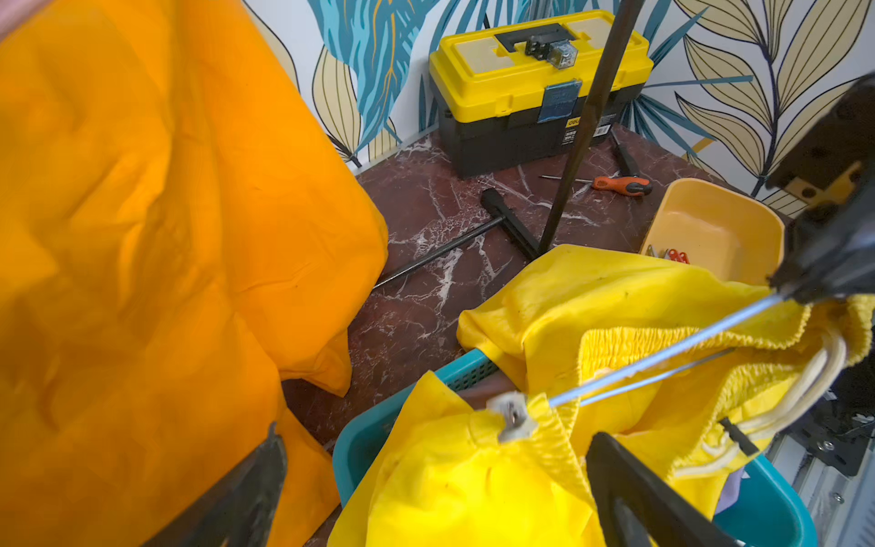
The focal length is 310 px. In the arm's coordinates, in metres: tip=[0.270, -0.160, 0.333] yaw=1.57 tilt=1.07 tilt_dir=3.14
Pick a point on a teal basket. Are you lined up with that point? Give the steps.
Teal basket: pixel (767, 519)
Where the gripper would land, going straight down: (436, 481)
Offset right in the picture ≈ 0.292 m
Offset up in the picture ≈ -0.031 m
Picture right, in the arm's axes = (cos(yaw), sin(yaw)) = (cos(1.57), sin(1.57)) = (0.001, 1.000)
Picture up, in the arm's axes = (-sin(yaw), cos(yaw)) = (-1.000, 0.001)
Move = offset right · picture right + offset up · picture up = 0.292 · (0.001, 1.000) + (-0.031) · (-1.000, 0.001) = (0.031, 0.292) m
New position = tip + move = (0.270, -0.160) + (0.031, 0.292) = (0.301, 0.132) m
Distance to move = √(0.031² + 0.292²) = 0.294 m
Lined up (within 0.02 m)? 0.294 ≥ 0.02, so no
